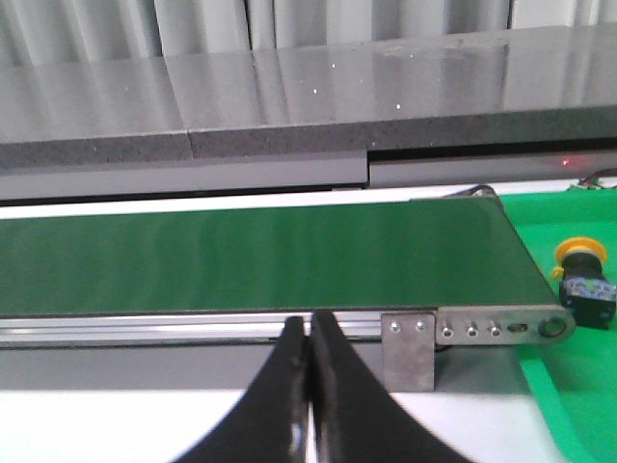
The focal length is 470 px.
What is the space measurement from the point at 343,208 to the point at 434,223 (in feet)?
0.256

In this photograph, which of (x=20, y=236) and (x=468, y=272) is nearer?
(x=468, y=272)

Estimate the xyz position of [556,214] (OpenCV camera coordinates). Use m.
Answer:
(0.232, -0.007, 0.452)

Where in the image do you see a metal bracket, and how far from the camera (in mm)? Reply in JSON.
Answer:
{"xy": [408, 348], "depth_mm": 294}

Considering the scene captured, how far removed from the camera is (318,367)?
8.9 cm

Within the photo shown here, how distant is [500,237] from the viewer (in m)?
0.346

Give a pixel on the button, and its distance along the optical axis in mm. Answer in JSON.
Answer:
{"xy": [584, 276], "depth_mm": 347}

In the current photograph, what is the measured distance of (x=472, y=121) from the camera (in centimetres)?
51.2

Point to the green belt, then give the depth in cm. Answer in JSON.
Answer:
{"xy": [251, 256], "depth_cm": 35.8}

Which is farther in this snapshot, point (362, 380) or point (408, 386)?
point (408, 386)

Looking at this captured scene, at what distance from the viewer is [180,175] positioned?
589 millimetres

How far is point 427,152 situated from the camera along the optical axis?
21.79 inches

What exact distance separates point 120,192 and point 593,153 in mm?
565

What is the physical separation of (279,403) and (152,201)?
573mm

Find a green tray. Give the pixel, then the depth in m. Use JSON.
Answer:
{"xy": [568, 376], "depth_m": 0.303}

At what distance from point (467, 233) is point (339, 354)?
11.20 inches

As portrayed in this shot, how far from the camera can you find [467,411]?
0.294 metres

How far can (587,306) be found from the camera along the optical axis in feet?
1.088

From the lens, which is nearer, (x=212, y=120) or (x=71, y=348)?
(x=71, y=348)

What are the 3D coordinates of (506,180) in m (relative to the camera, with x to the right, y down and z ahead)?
(0.227, -0.048, 0.554)

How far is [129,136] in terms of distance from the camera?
1.830ft
